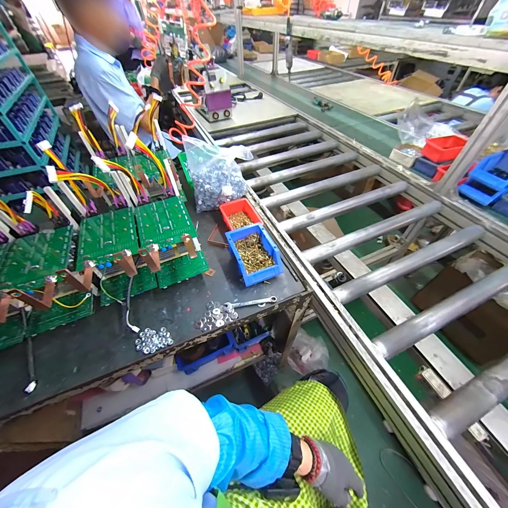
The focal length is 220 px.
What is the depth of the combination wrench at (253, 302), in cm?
53.1
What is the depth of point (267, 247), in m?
0.553
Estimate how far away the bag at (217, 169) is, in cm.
70.5
